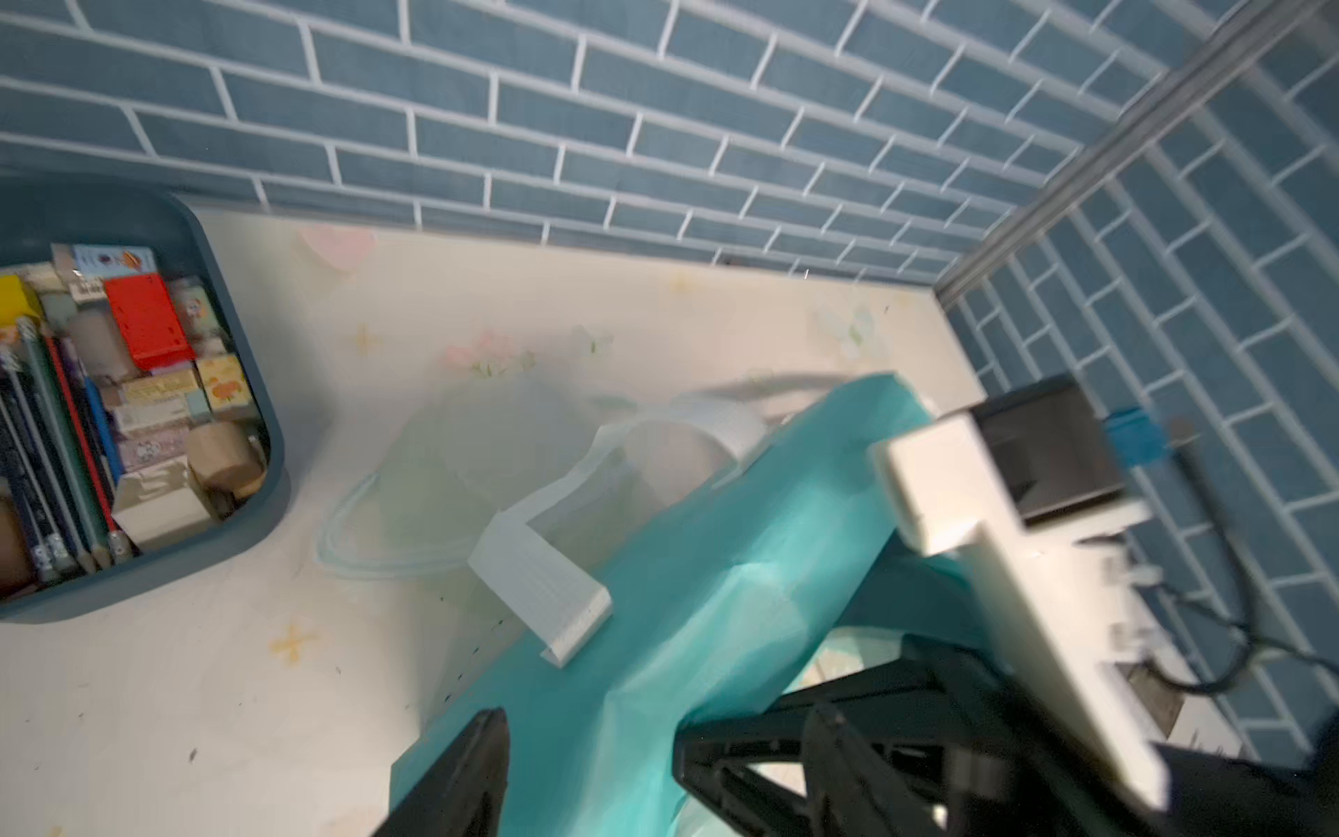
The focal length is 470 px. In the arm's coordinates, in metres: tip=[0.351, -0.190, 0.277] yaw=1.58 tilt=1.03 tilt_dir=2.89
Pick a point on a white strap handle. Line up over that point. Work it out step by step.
White strap handle: pixel (546, 588)
Going straight down, the gripper lands at: (586, 718)
Gap right in the image ≈ -0.013 m
Gap up in the image ≈ 0.037 m
Image right, in the arm's axes = (cos(yaw), sin(yaw)) = (cos(1.58), sin(1.58)) = (-0.009, 1.000)
Image up, in the arm's axes = (-sin(yaw), cos(yaw)) = (-1.000, -0.009)
Move = gap right · image right + gap up · image up = -0.013 · (-0.009, 1.000) + 0.037 · (-1.000, -0.009) = (-0.037, -0.013) m
New position = tip + move = (0.351, -0.190) + (-0.037, -0.013) = (0.314, -0.203) m
Distance to move = √((-0.037)² + (-0.013)²) = 0.039 m
Lined up already (within 0.02 m)? 0.039 ≥ 0.02, so no
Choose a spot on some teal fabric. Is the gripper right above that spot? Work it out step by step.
Teal fabric: pixel (736, 577)
Going straight down, the gripper lands at: (586, 718)
Gap right in the image ≈ 0.042 m
Gap up in the image ≈ 0.038 m
Image right, in the arm's axes = (cos(yaw), sin(yaw)) = (cos(1.58), sin(1.58)) = (-0.009, 1.000)
Image up, in the arm's axes = (-sin(yaw), cos(yaw)) = (-1.000, -0.009)
Move = gap right · image right + gap up · image up = 0.042 · (-0.009, 1.000) + 0.038 · (-1.000, -0.009) = (-0.038, 0.042) m
New position = tip + move = (0.351, -0.190) + (-0.038, 0.042) = (0.313, -0.148) m
Distance to move = √((-0.038)² + 0.042²) = 0.057 m
Lined up (within 0.02 m)? 0.057 ≥ 0.02, so no
